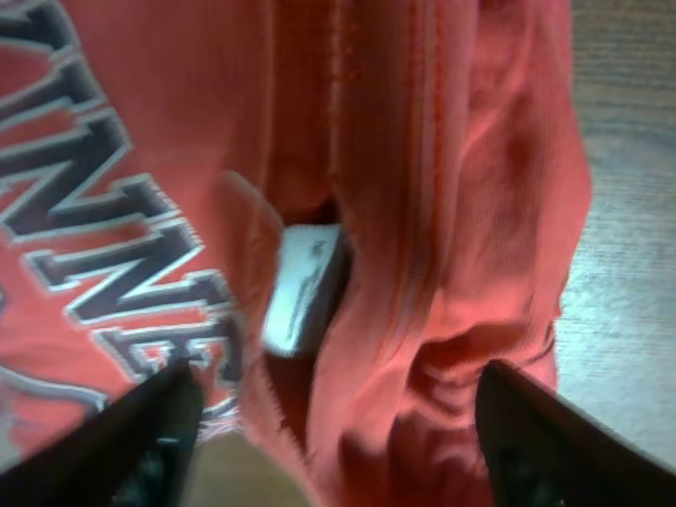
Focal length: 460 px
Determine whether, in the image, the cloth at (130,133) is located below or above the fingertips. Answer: above
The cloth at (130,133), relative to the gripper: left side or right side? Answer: left
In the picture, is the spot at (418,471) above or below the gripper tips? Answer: below
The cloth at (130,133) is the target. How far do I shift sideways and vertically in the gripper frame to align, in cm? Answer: 4.1 cm to the left and 5.5 cm up
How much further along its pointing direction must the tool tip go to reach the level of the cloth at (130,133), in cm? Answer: 2.0 cm
